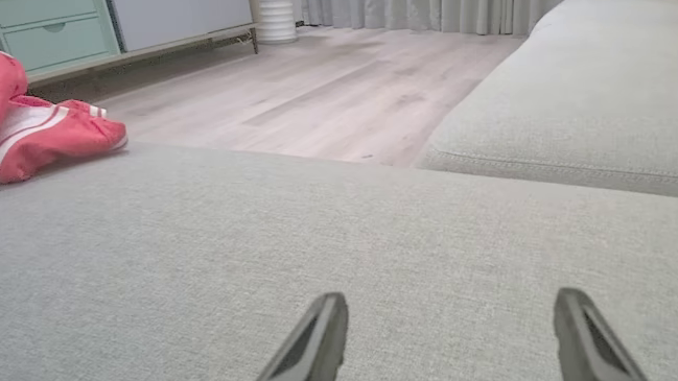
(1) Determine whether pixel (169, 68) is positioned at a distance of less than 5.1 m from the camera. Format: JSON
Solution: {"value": true}
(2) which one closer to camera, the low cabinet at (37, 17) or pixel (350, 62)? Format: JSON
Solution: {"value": "low cabinet at (37, 17)"}
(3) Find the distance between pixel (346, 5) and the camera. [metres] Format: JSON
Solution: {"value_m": 4.15}
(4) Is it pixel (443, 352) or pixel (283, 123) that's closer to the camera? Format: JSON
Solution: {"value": "pixel (443, 352)"}
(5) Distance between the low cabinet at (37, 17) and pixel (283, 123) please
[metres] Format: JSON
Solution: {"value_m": 0.98}
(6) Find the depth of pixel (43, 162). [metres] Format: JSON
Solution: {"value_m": 0.52}
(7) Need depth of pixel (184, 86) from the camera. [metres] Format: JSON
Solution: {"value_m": 2.63}
